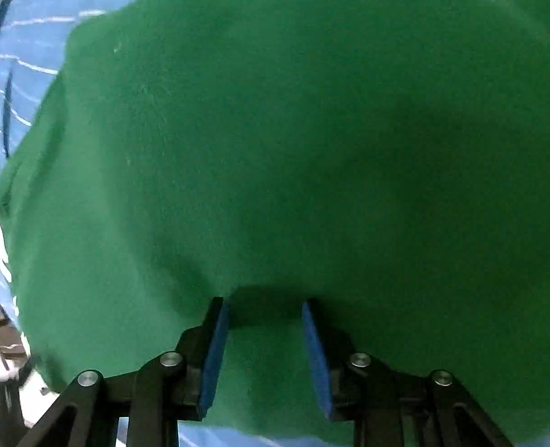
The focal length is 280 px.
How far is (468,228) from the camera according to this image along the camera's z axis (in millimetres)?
87

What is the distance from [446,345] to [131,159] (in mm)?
161

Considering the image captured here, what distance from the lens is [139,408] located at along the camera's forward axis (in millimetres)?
52

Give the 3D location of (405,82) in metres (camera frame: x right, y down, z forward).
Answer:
(0.050, -0.054, 0.089)

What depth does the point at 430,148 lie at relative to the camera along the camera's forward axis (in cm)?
8.9

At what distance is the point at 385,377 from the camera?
6.5 cm

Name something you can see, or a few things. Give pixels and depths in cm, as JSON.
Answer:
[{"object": "large green garment", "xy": [312, 131], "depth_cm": 9.8}]

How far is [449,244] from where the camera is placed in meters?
0.09

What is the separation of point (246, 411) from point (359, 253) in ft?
0.32

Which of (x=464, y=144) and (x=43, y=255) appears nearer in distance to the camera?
(x=464, y=144)

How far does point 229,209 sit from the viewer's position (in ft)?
0.35

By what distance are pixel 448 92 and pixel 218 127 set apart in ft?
0.31

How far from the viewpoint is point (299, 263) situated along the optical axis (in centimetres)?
10.4

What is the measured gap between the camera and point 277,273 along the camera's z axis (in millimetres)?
107

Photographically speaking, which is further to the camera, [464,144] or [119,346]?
[119,346]

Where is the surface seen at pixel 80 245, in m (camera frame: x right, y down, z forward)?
(-0.109, 0.012, 0.130)

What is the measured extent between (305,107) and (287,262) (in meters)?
0.06
